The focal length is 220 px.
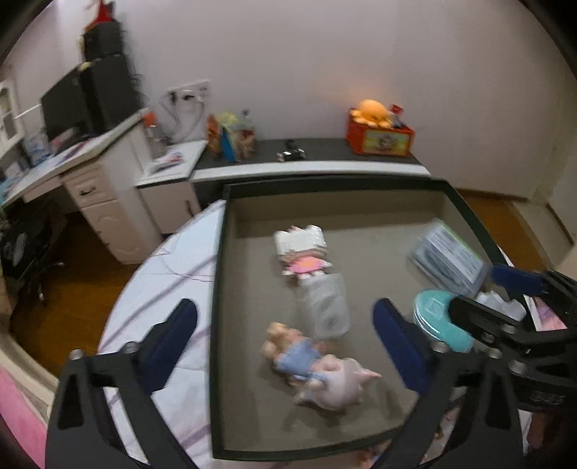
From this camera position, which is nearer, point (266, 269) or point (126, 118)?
point (266, 269)

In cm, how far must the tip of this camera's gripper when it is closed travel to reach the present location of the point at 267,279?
7.8

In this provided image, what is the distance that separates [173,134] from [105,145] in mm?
501

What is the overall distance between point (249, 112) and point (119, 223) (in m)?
0.868

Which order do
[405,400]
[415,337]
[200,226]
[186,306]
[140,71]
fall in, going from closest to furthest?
[415,337] < [186,306] < [405,400] < [200,226] < [140,71]

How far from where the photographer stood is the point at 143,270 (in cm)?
21.7

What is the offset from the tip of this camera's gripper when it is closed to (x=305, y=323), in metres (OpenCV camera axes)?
(0.018, 0.036, 0.044)

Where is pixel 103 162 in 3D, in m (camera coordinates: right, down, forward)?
(-0.718, -0.300, 0.635)

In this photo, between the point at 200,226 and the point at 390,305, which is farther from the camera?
the point at 200,226

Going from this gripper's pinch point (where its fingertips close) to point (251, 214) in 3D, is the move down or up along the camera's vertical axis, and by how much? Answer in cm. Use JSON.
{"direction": "up", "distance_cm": 6.0}

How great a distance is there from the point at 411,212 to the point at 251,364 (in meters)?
0.254

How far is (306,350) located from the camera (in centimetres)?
13.2

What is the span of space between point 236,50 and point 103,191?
0.894 m

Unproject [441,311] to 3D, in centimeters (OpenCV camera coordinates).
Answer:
(12.6, 5.9, 13.7)

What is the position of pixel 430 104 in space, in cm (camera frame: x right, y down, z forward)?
(90.2, -81.9, 95.5)

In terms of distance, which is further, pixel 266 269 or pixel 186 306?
pixel 266 269

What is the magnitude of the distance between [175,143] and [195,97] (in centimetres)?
30.7

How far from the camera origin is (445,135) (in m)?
1.099

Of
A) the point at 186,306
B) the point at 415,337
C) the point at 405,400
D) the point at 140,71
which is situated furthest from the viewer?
the point at 140,71

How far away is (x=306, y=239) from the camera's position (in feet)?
0.656

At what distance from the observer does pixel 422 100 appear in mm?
950

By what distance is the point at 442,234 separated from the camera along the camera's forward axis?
194mm

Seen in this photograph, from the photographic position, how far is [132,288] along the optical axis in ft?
0.658

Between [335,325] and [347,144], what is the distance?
1149 millimetres

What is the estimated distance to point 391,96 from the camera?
95.8cm

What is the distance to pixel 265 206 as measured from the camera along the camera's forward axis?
0.781 ft

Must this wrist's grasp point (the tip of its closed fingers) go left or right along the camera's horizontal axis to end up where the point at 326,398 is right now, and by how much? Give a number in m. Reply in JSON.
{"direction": "right", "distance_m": 0.026}
